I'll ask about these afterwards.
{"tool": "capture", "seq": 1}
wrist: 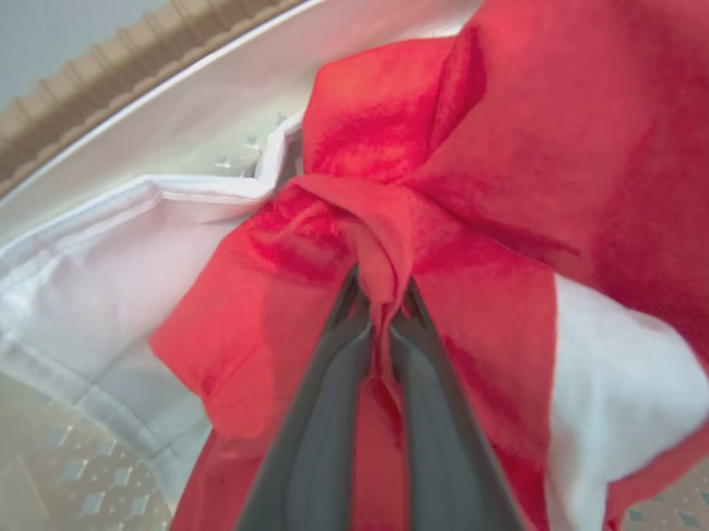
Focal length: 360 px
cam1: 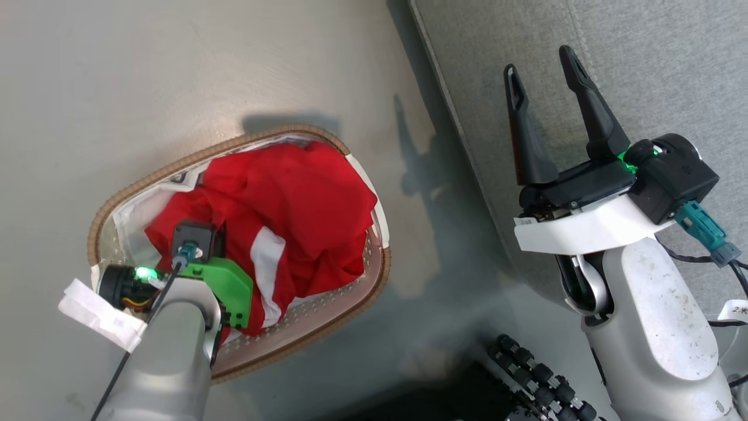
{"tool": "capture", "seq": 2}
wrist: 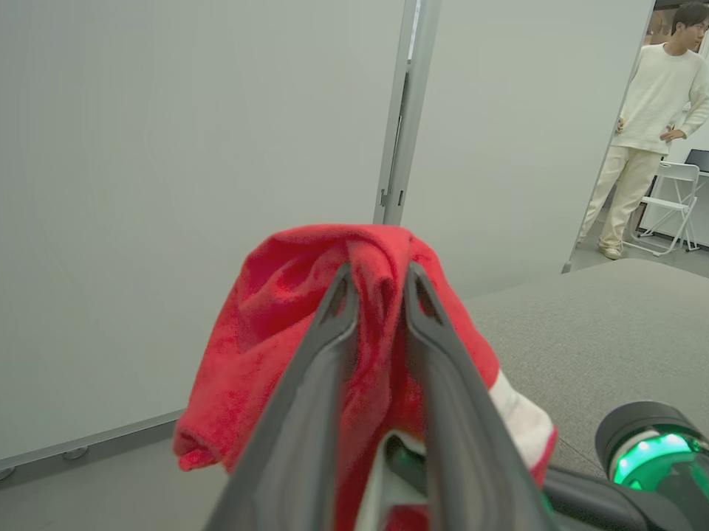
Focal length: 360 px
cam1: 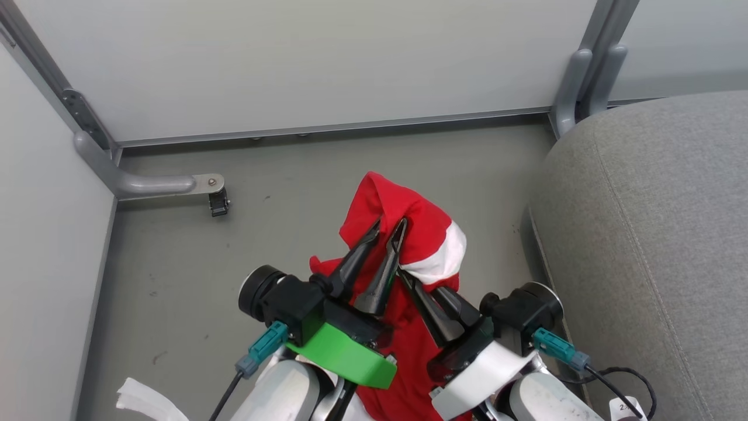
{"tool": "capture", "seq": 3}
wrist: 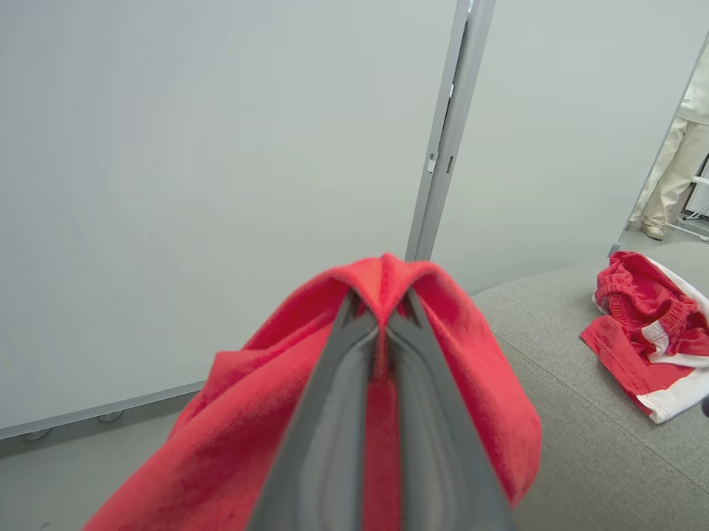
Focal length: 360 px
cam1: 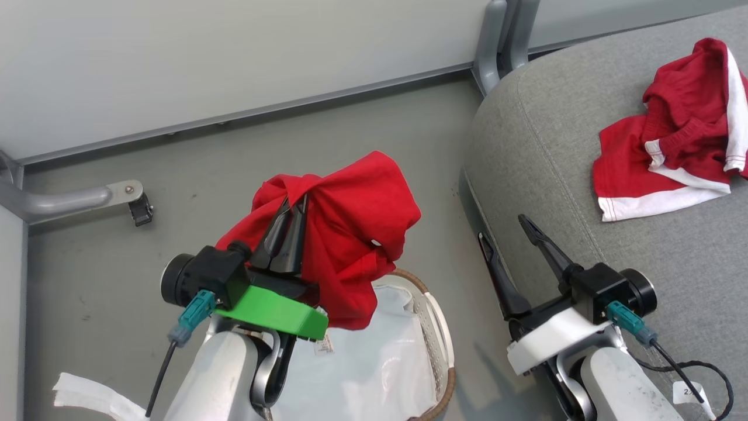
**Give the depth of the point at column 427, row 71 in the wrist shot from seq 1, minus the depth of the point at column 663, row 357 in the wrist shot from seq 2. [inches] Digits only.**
-15.5

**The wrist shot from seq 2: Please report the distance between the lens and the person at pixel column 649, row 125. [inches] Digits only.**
86.8

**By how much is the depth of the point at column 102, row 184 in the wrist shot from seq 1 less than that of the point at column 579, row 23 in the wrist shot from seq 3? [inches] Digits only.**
23.9

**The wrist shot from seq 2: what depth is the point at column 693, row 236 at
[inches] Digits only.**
118.7

